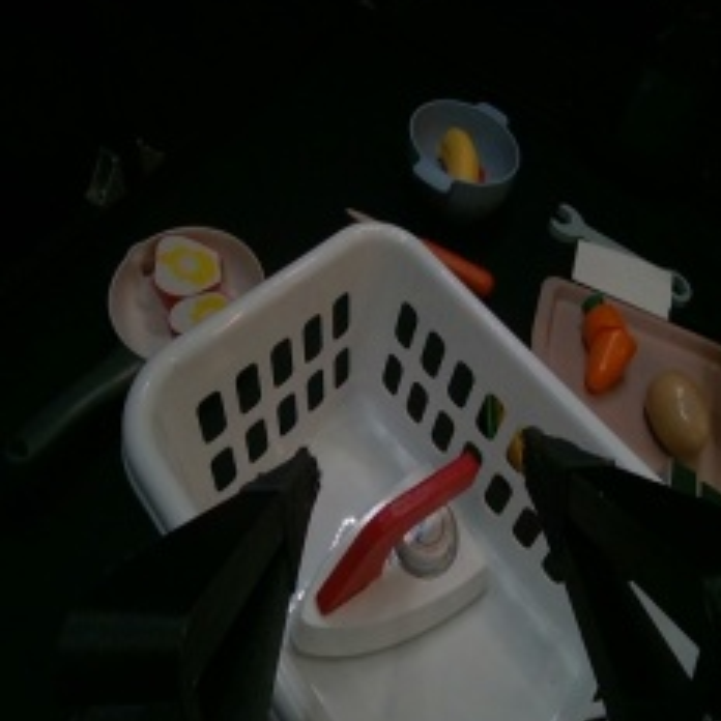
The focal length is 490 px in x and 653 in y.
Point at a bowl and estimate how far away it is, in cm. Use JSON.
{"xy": [486, 125], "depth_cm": 57.8}
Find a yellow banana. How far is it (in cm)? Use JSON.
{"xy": [461, 160], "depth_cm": 54.5}
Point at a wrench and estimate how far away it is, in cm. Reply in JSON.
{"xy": [567, 225], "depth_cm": 58.5}
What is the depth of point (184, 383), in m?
0.263
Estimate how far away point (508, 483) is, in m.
0.356
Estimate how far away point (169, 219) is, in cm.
49.0
